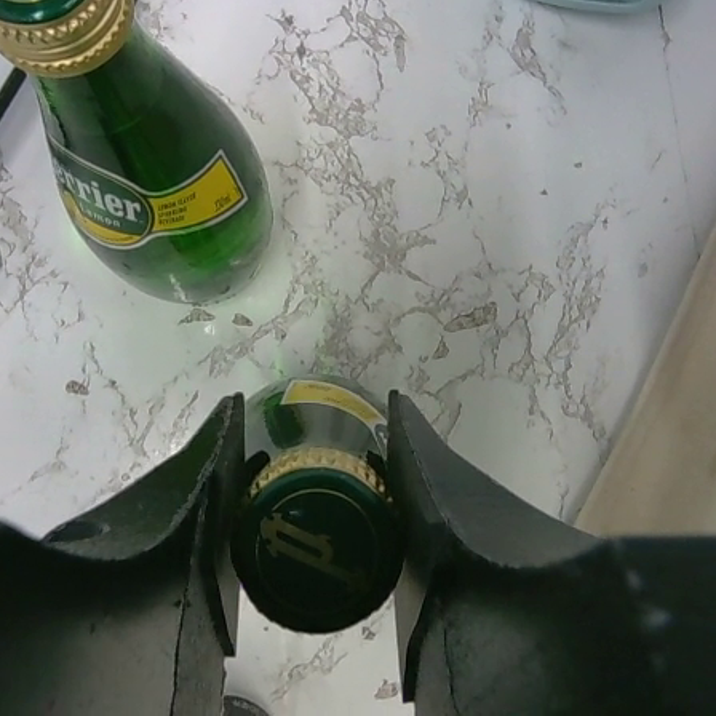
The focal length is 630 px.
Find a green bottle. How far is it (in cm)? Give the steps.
Location: (157, 168)
Edges: (49, 143), (192, 73)
Size in the image = √((192 - 49)² + (143 - 73)²) = 159 px
Physical size ≈ 4.1 cm
Depth = focal length · physical size / size in the image = 630 · 4.1 / 159 = 16.2 cm
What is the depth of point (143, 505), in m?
0.079
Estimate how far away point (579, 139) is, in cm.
30.4
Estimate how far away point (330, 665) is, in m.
0.064
